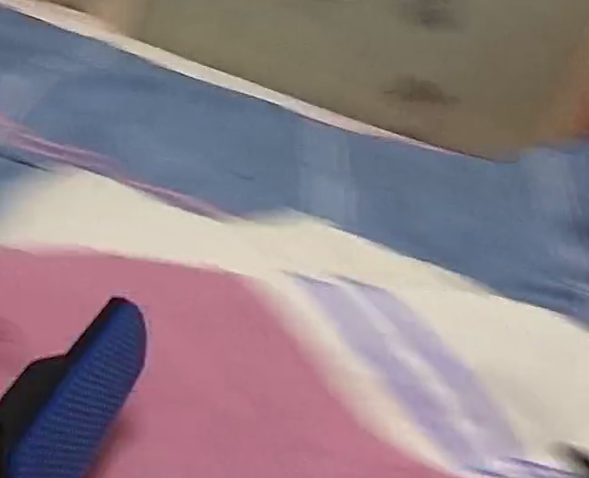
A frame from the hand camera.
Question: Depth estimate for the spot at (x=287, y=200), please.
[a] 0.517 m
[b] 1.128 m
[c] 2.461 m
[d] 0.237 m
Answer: [a] 0.517 m

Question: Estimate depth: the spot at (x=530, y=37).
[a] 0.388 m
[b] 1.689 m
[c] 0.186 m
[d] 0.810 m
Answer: [d] 0.810 m

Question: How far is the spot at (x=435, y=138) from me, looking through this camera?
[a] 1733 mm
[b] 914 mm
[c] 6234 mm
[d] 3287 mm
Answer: [b] 914 mm

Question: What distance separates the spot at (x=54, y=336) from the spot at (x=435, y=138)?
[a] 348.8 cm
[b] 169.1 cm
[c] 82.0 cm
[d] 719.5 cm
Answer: [c] 82.0 cm

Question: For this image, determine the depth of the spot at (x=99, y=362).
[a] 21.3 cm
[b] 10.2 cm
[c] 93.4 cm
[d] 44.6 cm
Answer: [b] 10.2 cm

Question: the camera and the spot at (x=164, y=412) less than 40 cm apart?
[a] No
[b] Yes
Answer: [b] Yes

